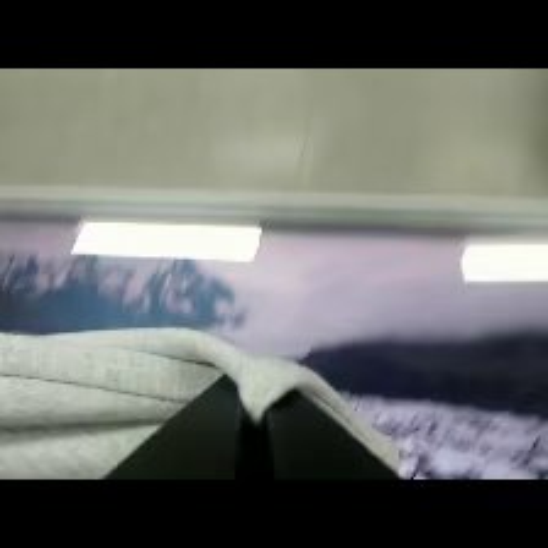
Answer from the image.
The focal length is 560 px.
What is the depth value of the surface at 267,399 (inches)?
5.4 inches
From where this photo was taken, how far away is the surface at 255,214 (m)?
0.674 metres
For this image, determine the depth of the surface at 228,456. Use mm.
106 millimetres
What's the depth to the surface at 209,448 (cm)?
10.9 centimetres
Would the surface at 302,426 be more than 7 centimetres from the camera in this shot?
Yes
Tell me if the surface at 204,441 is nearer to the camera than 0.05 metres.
No
